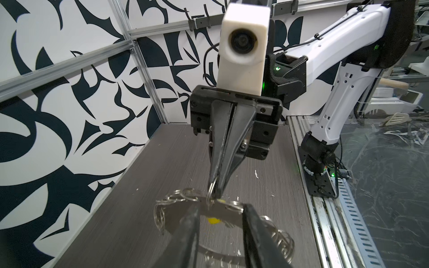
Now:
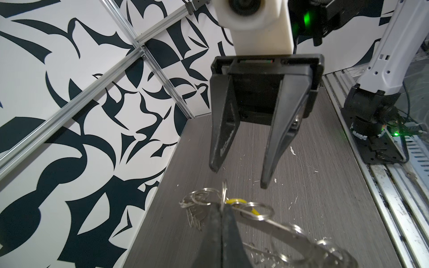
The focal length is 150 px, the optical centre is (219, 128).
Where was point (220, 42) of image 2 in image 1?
[211, 62]
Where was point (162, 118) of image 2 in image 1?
[135, 115]
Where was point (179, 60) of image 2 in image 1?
[168, 65]
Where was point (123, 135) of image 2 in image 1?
[87, 122]
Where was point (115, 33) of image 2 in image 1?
[108, 18]
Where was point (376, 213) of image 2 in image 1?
[312, 236]
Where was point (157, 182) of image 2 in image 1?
[112, 183]
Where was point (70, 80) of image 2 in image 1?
[43, 48]
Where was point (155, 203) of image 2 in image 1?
[105, 206]
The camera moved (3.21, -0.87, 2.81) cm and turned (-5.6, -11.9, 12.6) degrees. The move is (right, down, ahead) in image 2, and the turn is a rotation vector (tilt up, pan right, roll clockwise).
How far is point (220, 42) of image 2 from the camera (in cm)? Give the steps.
In image 1: (211, 62)
Lens distortion: small, but non-square pixels can throw off triangulation
Depth by eye ≈ 63.9 cm
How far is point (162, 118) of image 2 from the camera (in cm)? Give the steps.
In image 1: (135, 115)
Lens distortion: small
Without the rotation = (135, 115) rotated by (5.6, 11.9, -12.6) degrees = (169, 116)
Shift in x = 169 - 162 = 7 px, too small to triangulate
Depth by eye ≈ 79.2 cm
